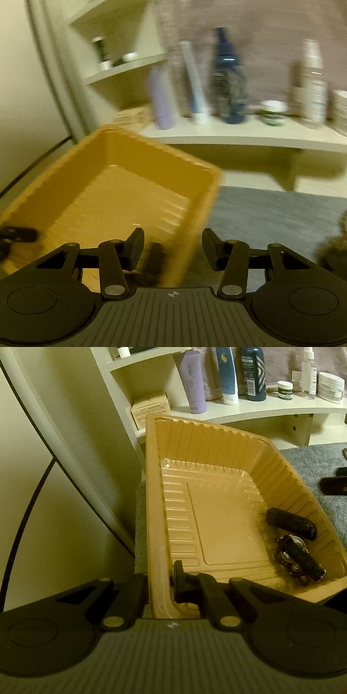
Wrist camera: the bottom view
Estimate the distance between the camera and the watch at pixel 295,552. Answer in centimetres. Tell me briefly. -> It's roughly 18.9 cm from the lens.
Distance, the watch at pixel 295,552 to the cream shelf at pixel 271,408? Answer in centimetres. Tell me briefly. -> My estimate is 23.5 cm.
Where along the depth axis is the cream shelf at pixel 271,408, counting from the camera? Answer in centimetres. Tell me briefly. -> 26.7 cm.
Distance of the orange ribbed plastic tray at pixel 156,496 from the lens? Answer in centimetres. Tell me briefly. -> Estimated at 15.2 cm.
